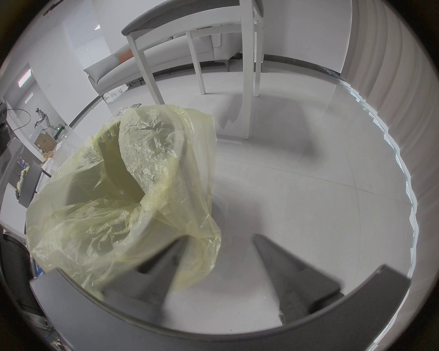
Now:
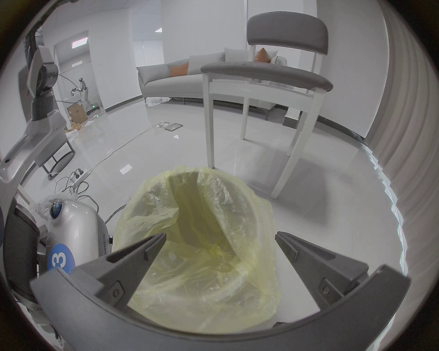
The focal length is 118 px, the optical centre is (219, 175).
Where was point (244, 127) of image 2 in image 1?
[200, 80]
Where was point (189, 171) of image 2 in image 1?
[115, 123]
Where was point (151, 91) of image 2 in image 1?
[105, 86]
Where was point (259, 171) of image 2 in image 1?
[226, 117]
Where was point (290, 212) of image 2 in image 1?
[269, 148]
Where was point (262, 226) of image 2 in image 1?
[182, 134]
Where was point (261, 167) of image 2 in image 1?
[227, 113]
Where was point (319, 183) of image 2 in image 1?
[298, 115]
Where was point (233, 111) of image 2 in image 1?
[192, 74]
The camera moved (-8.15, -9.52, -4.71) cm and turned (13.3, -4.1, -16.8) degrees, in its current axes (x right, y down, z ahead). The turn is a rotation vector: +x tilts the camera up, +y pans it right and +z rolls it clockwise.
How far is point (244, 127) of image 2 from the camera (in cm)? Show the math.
Same point in image 1: (200, 80)
Lens distortion: too large to triangulate
Depth ~ 75.5 cm
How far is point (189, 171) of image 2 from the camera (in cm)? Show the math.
Same point in image 1: (115, 123)
Lens distortion: too large to triangulate
Depth ~ 24.2 cm
